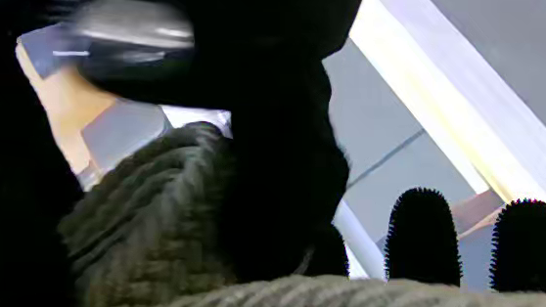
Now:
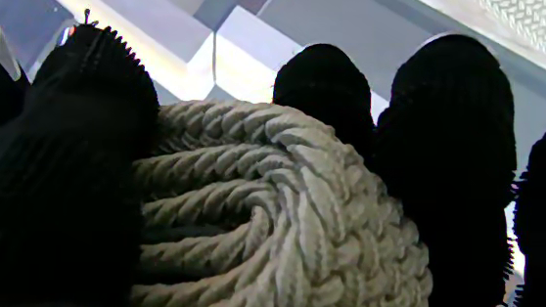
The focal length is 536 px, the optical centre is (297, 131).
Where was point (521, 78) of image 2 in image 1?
out of view
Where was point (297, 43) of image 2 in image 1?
out of view
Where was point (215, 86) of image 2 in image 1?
hidden
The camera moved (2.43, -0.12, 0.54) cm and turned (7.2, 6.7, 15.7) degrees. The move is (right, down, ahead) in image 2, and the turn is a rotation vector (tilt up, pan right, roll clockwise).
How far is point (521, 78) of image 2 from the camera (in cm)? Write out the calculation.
Same point in image 1: out of view, so can't triangulate
Depth ≈ 41.0 cm
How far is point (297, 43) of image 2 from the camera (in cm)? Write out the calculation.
Same point in image 1: out of view, so can't triangulate
Depth ≈ 46.3 cm
